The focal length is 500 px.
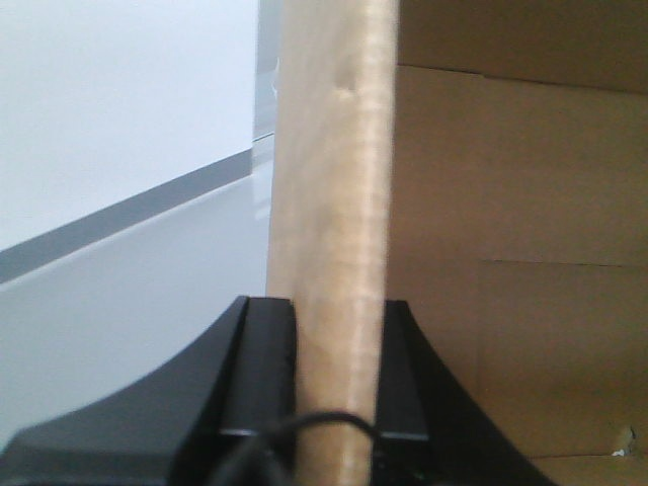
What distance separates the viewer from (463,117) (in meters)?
0.340

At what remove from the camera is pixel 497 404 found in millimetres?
338

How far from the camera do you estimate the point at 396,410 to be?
7.5 cm

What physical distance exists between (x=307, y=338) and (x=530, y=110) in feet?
1.031

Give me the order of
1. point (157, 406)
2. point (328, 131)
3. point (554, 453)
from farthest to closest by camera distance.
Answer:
point (554, 453) > point (328, 131) > point (157, 406)

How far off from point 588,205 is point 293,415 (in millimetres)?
345

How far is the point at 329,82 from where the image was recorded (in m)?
0.098

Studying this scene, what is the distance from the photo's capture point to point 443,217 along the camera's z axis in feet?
1.131

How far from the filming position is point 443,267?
34.7 centimetres

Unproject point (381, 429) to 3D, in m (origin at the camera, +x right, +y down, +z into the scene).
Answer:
(0.010, 0.030, 0.072)

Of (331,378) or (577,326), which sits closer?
(331,378)

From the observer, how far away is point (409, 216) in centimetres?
34.4

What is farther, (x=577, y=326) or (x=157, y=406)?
(x=577, y=326)

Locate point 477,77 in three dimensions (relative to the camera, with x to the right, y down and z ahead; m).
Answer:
(0.110, -0.096, 0.337)

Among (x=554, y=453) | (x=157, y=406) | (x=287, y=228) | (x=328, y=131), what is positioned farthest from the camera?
(x=554, y=453)

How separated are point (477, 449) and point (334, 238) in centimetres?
3.7

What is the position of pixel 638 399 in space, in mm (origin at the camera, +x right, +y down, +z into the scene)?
(229, 127, 354)

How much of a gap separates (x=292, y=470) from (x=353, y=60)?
0.226ft

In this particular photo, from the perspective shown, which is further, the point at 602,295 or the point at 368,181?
the point at 602,295

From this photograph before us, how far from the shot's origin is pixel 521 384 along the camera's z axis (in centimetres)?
34.3

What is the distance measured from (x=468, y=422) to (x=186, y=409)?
41 millimetres

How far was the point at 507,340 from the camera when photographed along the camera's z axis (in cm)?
34.8

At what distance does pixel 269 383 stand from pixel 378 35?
0.060 metres
